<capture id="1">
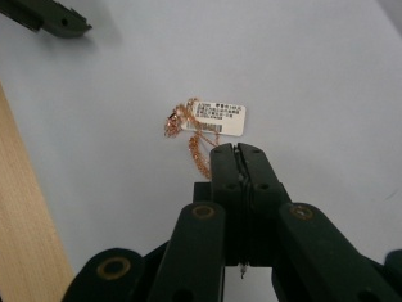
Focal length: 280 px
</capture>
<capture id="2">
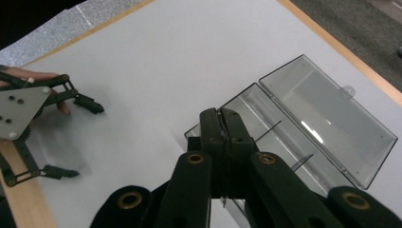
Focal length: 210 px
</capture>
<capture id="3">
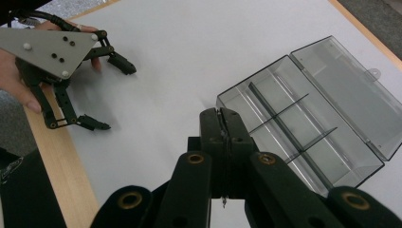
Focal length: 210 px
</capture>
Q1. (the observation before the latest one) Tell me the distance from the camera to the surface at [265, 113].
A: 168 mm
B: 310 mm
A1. B

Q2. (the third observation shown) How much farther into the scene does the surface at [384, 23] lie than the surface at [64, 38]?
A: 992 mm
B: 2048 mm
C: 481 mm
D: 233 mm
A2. A

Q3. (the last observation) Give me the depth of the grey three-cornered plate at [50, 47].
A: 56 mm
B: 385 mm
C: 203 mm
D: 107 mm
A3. C

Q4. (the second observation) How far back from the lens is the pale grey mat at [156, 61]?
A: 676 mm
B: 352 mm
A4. B

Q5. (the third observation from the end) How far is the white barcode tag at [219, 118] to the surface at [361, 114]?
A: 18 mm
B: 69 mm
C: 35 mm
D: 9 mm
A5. B

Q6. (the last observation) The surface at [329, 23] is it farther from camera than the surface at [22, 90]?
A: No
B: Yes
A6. B

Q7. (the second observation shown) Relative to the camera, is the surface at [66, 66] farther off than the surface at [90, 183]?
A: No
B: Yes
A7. B

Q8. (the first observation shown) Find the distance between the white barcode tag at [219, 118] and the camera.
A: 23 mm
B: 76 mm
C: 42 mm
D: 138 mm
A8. D

